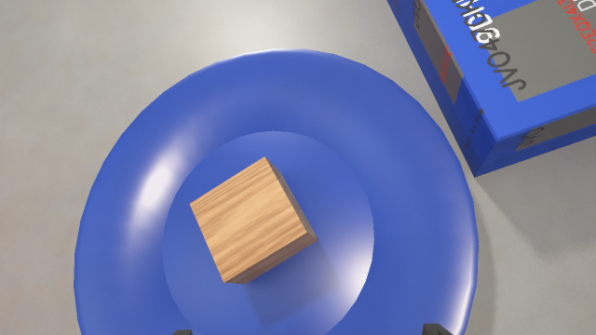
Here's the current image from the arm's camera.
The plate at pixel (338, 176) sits 18 cm from the camera.
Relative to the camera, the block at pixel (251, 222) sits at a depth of 16 cm.
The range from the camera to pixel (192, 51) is 23 cm.
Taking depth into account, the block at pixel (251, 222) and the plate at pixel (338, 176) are 5 cm apart.
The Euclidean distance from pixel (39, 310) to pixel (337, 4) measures 23 cm.
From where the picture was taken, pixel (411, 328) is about 15 cm away.
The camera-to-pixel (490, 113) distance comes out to 13 cm.
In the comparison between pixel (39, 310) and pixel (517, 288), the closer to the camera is pixel (517, 288).
